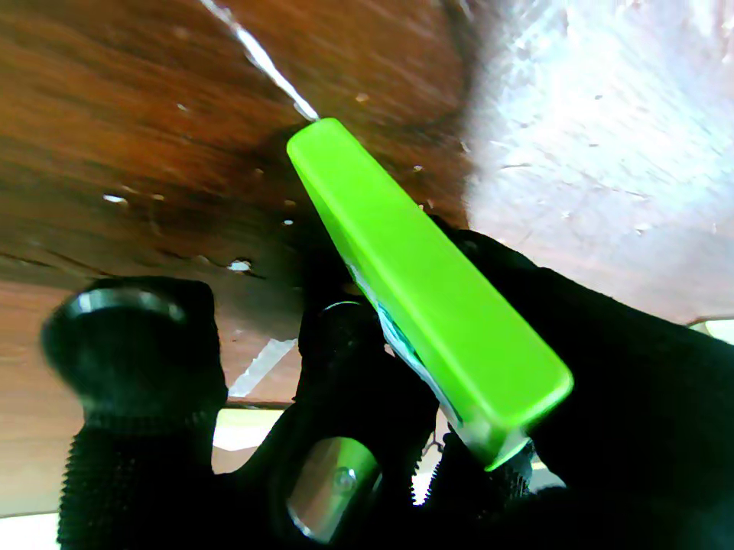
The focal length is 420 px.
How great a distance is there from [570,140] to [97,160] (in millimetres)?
80

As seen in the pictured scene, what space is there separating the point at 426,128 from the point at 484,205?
2.7 centimetres

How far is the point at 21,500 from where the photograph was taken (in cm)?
28.9

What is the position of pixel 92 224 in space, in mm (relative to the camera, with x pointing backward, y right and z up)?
(-74, -50, 9)

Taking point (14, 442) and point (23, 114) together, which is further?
point (14, 442)

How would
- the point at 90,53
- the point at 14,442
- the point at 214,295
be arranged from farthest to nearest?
the point at 14,442, the point at 214,295, the point at 90,53

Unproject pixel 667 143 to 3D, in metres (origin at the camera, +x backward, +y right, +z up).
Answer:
(-0.083, 0.058, 0.025)

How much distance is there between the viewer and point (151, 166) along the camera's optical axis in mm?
66

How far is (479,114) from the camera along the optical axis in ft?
0.226

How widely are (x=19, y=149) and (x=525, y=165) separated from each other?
0.275 feet

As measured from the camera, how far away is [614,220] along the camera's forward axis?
0.103 metres

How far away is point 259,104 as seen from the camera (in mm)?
60

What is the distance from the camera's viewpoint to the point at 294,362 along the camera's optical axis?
14.7cm

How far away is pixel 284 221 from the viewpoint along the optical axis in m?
0.082

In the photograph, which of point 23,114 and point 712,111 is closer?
point 23,114

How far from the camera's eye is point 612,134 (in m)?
0.078

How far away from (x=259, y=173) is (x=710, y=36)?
2.86 inches

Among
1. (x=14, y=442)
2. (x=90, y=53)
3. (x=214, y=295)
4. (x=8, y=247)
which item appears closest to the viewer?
(x=90, y=53)

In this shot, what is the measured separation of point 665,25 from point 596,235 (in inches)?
2.19

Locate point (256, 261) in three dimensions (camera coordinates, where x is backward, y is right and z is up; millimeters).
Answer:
(-92, -25, 3)

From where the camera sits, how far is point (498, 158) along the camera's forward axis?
78 millimetres

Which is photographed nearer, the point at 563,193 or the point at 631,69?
the point at 631,69

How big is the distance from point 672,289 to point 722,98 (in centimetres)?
9.2
